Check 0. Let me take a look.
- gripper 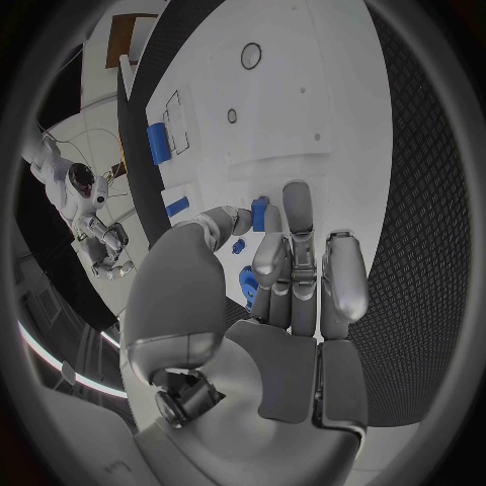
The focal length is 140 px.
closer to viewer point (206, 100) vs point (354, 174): point (354, 174)
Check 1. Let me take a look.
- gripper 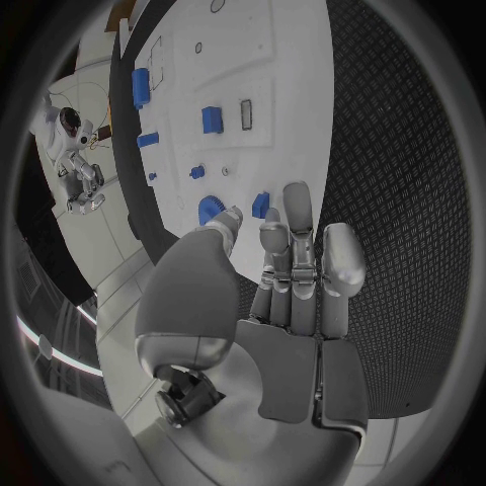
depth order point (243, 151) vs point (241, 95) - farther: point (243, 151)
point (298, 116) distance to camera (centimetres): 9
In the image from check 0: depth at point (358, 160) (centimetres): 7
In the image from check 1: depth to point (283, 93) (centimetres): 9
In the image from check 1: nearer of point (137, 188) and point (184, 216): point (184, 216)
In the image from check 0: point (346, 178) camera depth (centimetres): 9
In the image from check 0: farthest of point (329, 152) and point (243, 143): point (243, 143)
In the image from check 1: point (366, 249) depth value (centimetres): 11
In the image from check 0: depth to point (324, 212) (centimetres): 10
